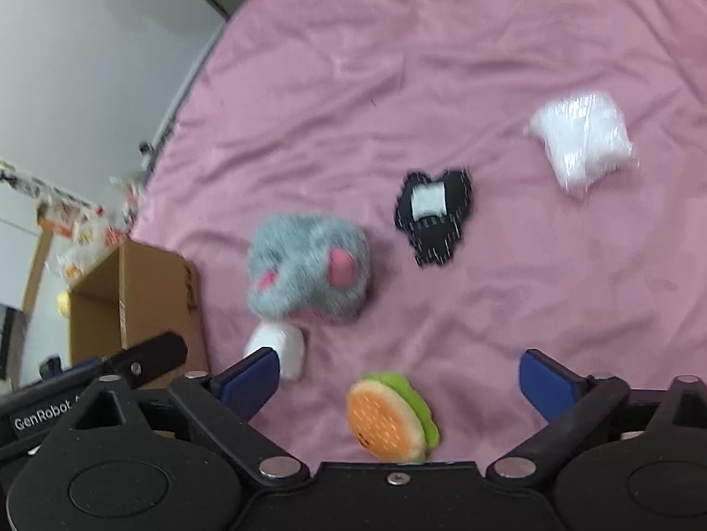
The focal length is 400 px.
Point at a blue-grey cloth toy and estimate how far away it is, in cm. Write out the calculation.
Position in the image: (308, 263)
Edges: (307, 315), (310, 214)
Size in pixels = √((310 − 307)² + (315 − 214)²) = 101 px
Real size ≈ 6.4 cm
Distance from the camera = focal length × real size / size in pixels = 400 × 6.4 / 101 = 25.3 cm
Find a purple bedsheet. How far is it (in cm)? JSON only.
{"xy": [365, 69], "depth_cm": 35.2}
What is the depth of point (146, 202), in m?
0.461
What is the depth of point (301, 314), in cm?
25.5
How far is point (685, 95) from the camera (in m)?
0.209
